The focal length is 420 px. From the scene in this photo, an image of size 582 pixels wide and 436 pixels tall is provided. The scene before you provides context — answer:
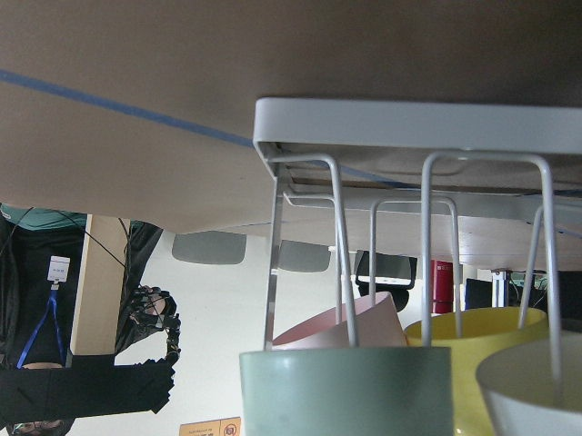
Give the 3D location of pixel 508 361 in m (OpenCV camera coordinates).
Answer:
(0.085, 0.055, 0.165)

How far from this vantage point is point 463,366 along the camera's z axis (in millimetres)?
216

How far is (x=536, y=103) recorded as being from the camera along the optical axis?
127 millimetres

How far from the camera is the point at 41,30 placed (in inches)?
4.27

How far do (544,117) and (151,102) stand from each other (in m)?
0.129

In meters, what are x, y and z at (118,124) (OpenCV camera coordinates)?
(-0.073, -0.040, 0.178)

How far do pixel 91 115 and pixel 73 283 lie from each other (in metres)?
1.370

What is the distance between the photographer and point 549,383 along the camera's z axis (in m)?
0.152

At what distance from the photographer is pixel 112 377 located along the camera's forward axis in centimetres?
107.9

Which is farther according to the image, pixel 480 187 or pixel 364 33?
pixel 480 187

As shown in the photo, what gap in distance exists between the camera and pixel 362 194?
9.97 inches

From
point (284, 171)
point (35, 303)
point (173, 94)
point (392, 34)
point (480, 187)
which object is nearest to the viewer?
point (392, 34)

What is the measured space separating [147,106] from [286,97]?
2.13 inches

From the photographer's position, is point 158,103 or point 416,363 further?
point 158,103

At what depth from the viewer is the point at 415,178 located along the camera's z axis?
0.226m

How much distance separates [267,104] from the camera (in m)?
0.137

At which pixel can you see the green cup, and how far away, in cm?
(346, 390), 10.9 cm

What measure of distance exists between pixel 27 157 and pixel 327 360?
228 mm
